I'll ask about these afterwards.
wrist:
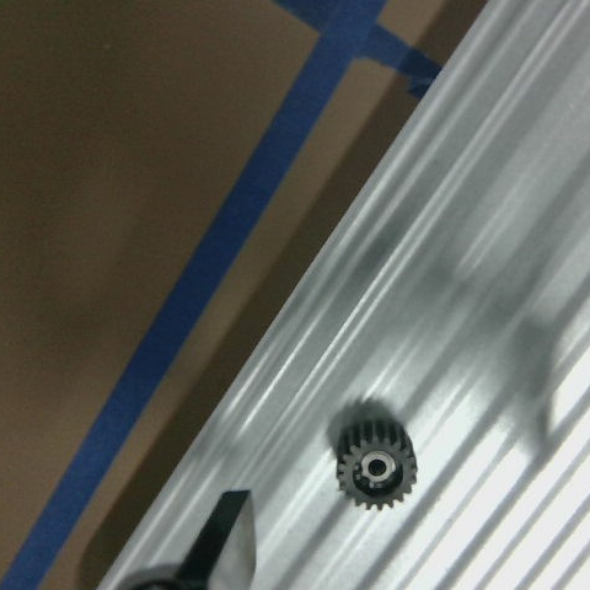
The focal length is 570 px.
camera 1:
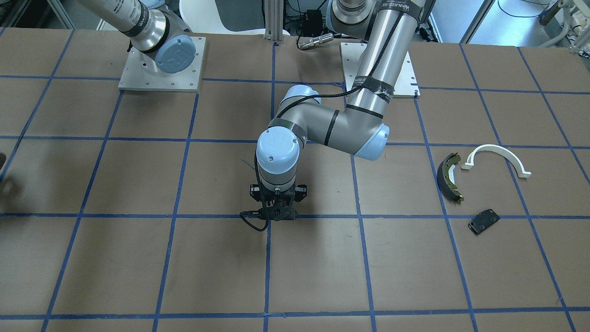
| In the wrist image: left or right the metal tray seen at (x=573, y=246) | right |
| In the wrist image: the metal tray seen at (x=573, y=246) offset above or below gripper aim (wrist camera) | 3 in up |
